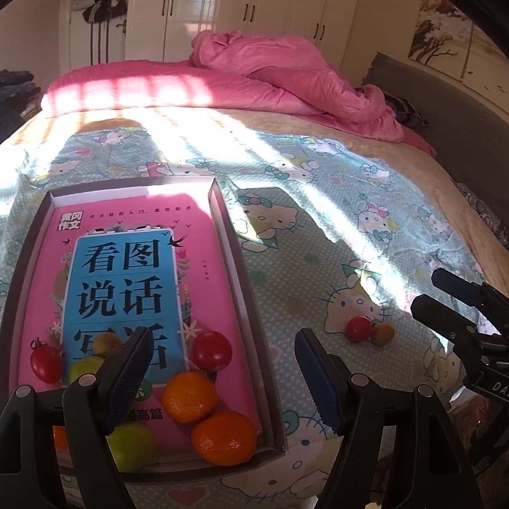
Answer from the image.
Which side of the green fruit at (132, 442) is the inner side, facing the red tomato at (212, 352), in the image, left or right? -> right
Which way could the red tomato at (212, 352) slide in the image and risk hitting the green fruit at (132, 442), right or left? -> left
